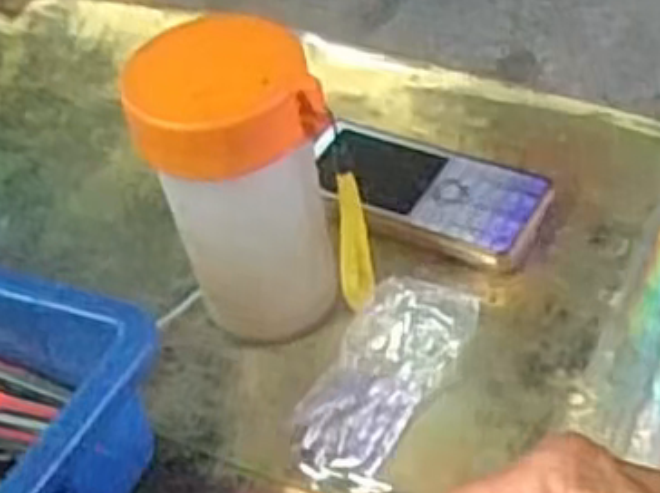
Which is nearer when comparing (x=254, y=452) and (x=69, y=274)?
(x=254, y=452)

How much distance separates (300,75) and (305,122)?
0.02 m

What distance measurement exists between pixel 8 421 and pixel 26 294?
0.05m

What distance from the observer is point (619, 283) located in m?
0.51

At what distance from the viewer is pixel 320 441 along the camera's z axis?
18.51 inches

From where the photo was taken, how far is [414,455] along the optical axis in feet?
1.52

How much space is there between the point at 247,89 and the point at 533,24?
1225mm

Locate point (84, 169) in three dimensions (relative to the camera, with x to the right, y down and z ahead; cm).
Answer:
(-12.7, -4.0, 61.4)

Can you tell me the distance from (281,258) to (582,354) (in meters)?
0.13

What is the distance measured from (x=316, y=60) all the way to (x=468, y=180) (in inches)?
5.26

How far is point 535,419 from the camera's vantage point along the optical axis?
468mm

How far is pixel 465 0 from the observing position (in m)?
1.64

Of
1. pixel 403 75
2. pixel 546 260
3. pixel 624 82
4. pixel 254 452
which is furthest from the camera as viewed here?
pixel 624 82

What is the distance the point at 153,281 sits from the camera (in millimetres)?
555

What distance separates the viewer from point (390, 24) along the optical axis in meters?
1.64

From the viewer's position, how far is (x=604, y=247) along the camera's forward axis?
52.4cm

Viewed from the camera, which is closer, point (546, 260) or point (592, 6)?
point (546, 260)

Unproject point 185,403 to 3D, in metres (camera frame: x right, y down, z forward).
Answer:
(-0.060, 0.066, 0.497)

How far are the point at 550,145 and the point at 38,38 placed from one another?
31.8cm

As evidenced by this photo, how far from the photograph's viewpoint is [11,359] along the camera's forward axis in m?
0.48

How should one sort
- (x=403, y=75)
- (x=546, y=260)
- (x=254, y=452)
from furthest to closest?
(x=403, y=75) > (x=546, y=260) > (x=254, y=452)

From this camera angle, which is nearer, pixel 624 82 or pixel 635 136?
pixel 635 136

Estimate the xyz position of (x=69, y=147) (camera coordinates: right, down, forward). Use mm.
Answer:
(-139, -53, 631)
